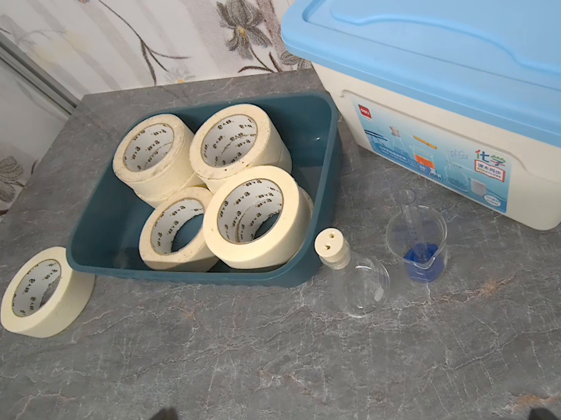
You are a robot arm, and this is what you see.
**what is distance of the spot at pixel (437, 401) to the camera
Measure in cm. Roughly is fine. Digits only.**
29

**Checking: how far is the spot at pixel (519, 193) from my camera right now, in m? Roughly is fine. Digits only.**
0.29

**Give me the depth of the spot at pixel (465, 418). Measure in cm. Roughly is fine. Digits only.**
28

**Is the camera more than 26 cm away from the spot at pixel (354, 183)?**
Yep.

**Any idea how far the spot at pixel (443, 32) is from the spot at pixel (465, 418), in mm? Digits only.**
312

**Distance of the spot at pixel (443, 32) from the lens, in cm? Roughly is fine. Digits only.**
27

